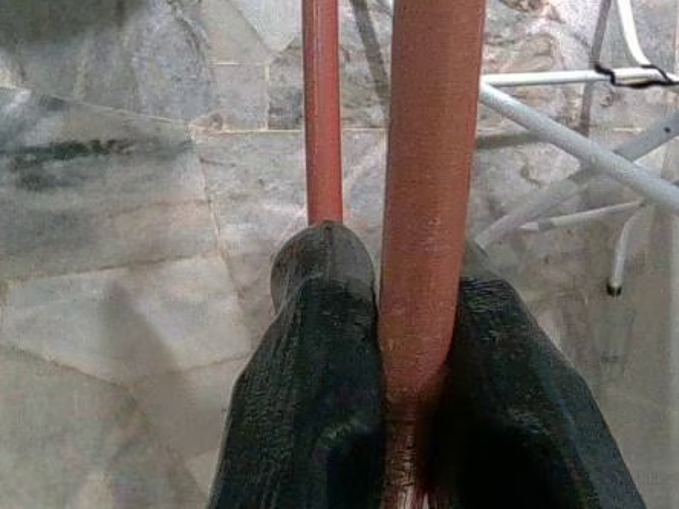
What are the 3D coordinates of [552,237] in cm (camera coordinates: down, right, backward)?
(-2.9, 36.8, -106.1)

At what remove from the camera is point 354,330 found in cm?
7.1

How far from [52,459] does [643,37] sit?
1170mm

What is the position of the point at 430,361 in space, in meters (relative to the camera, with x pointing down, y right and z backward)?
(0.012, 0.010, -0.070)

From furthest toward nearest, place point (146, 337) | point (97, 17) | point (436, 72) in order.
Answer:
point (146, 337) → point (97, 17) → point (436, 72)

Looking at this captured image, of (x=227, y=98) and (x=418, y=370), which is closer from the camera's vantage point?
(x=418, y=370)

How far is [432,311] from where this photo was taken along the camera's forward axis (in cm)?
6.8

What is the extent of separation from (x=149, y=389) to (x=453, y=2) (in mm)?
824

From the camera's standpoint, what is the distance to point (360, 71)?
0.877 meters

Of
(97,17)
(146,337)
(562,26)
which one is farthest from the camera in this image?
(562,26)

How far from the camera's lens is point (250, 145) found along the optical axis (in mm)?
819

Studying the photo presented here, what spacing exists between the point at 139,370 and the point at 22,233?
225mm

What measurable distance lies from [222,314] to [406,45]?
0.799 meters

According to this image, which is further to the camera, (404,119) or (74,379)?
(74,379)

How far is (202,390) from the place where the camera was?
0.848m

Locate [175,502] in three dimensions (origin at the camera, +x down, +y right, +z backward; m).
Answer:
(0.355, -0.236, -0.890)

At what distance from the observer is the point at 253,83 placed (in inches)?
31.75

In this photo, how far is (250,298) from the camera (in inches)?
33.59

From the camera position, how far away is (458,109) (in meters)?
0.066

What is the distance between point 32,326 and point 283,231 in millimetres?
340

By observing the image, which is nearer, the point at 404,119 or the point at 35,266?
the point at 404,119

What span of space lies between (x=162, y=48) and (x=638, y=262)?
0.935 meters

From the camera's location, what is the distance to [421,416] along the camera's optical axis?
7.1 cm
